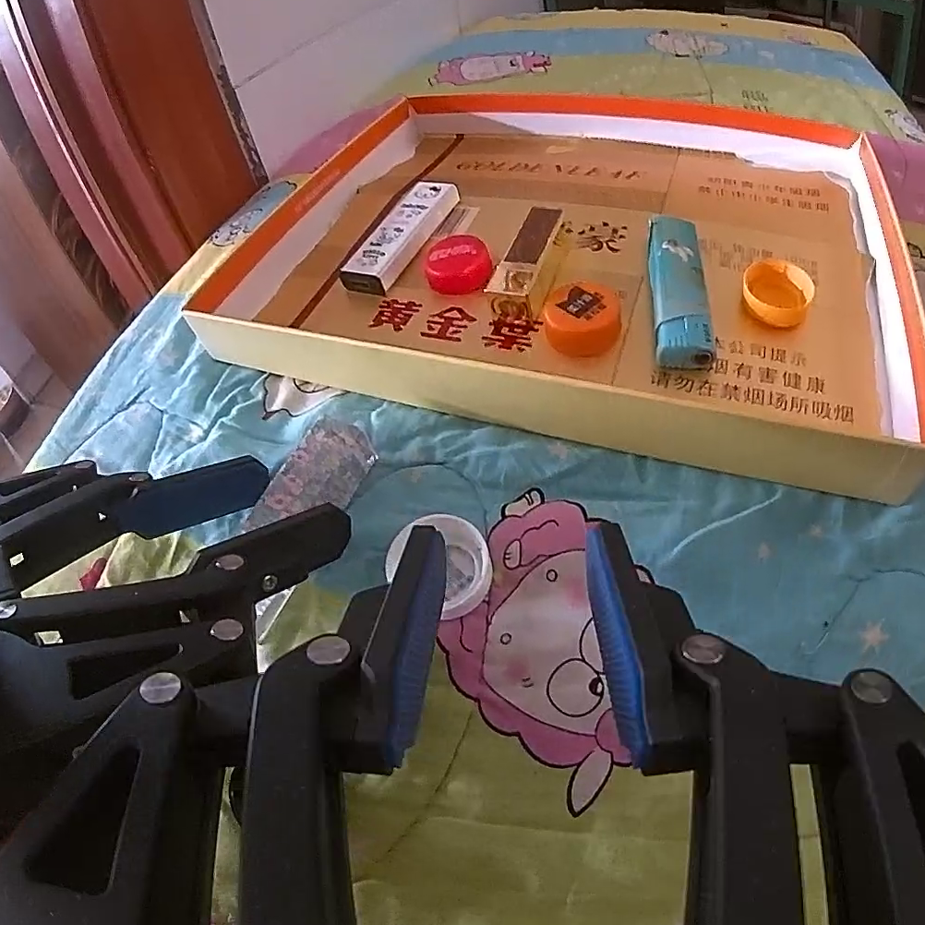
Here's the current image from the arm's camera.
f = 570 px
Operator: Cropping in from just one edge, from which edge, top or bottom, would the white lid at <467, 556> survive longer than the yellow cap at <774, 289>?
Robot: top
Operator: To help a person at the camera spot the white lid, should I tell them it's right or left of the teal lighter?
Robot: left
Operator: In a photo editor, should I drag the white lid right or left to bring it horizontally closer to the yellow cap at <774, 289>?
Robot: right
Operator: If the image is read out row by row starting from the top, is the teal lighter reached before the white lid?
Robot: yes
